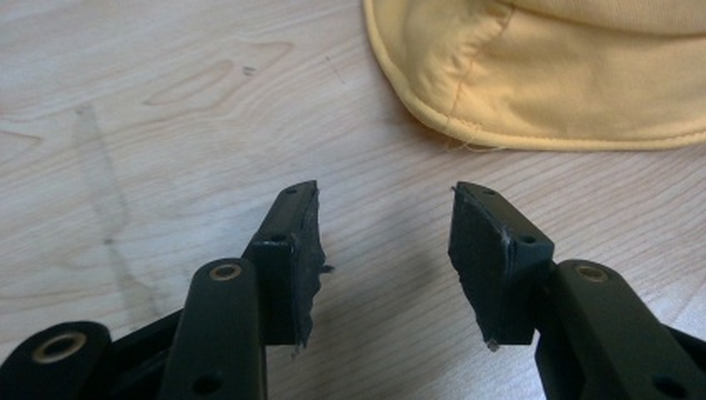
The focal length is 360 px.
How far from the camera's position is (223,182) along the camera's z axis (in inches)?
4.92

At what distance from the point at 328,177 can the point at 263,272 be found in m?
0.058

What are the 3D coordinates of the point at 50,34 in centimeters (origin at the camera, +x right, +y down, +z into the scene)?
(-12.5, -6.9, 14.8)

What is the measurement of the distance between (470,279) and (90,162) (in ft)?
0.433

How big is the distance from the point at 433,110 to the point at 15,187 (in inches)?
5.66

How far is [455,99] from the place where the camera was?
112 millimetres

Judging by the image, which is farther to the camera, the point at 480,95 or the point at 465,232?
the point at 480,95

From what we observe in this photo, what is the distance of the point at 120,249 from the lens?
11.6 centimetres

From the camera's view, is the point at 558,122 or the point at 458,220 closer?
the point at 458,220

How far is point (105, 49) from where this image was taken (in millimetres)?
146

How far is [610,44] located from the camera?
0.331 ft

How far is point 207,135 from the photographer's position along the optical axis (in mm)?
132

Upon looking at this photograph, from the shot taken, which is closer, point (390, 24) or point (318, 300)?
point (318, 300)

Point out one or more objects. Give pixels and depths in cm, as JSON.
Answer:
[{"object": "bench", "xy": [167, 125], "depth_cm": 13.3}]

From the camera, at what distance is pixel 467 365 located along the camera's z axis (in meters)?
0.104

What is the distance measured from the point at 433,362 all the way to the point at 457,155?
0.069 meters

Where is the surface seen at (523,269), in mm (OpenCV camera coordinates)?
(34, 14, 71)

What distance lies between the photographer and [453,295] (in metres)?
0.112
